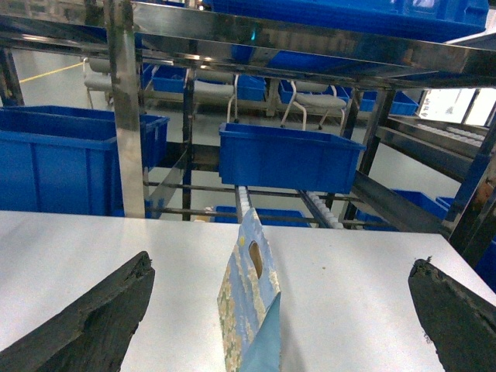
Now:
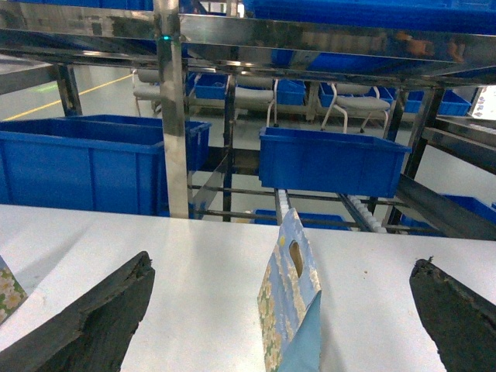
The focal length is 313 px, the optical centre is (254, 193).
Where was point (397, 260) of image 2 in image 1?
[353, 255]
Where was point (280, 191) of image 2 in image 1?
[240, 187]
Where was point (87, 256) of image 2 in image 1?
[30, 262]
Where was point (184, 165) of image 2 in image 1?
[140, 162]
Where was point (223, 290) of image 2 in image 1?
[182, 292]
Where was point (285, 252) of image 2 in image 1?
[245, 252]
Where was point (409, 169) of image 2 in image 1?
[364, 166]
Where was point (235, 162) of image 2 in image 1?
[195, 158]
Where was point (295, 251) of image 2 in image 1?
[255, 252]
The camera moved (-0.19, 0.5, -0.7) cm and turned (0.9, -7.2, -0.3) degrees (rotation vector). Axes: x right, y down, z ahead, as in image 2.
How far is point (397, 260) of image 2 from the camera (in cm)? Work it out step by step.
Same point in image 1: (353, 255)
Lens distortion: small
Without the rotation = (353, 255) rotated by (-0.9, 7.2, 0.3) degrees = (398, 264)
Parallax in y = 264 − 260 = 4 px, too small to triangulate
Depth by eye ≈ 52.9 cm
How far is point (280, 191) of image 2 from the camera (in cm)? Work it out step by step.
Same point in image 1: (240, 187)
Lens distortion: small
Without the rotation = (240, 187) rotated by (-0.9, 7.2, 0.3) degrees = (279, 192)
Parallax in x = 279 − 280 = -1 px, too small to triangulate
Depth by eye ≈ 100.1 cm
